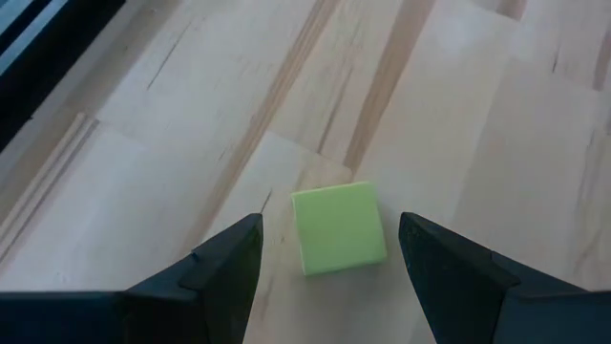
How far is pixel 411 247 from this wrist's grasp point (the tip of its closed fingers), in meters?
0.026

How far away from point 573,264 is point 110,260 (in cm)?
18.8

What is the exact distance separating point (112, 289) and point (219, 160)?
0.214 feet

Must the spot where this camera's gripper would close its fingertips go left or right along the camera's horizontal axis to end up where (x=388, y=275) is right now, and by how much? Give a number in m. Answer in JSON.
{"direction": "right", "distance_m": 0.022}

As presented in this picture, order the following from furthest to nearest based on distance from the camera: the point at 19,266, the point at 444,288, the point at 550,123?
the point at 550,123, the point at 19,266, the point at 444,288

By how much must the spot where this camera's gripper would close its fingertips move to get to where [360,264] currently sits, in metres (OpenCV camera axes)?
(0.009, 0.013, 0.001)

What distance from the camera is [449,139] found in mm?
140

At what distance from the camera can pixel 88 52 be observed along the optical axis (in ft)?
0.489

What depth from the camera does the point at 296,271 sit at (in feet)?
0.402

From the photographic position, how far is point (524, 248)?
127 millimetres

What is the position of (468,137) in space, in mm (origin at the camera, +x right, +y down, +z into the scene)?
(74, -17, 141)

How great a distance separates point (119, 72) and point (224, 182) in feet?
0.253

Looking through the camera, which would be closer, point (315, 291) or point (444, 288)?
point (444, 288)

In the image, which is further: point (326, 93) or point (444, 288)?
point (326, 93)

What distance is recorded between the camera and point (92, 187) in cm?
13.0

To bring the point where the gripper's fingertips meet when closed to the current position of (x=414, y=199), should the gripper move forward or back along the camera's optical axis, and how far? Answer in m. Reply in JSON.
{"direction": "forward", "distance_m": 0.023}

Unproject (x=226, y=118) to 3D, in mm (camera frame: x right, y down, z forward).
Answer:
(-37, -25, 141)

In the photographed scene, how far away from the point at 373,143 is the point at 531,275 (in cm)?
8.4

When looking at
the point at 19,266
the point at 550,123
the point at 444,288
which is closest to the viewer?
the point at 444,288

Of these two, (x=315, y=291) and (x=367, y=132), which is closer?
(x=315, y=291)

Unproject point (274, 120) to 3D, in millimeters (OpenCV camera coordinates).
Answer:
(-15, -25, 141)

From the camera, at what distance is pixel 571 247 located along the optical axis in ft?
0.418

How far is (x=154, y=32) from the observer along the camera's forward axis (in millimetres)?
154

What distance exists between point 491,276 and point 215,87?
13.1 cm

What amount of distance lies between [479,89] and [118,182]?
0.171m

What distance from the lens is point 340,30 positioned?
0.157 m

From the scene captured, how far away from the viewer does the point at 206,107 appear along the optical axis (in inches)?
5.60
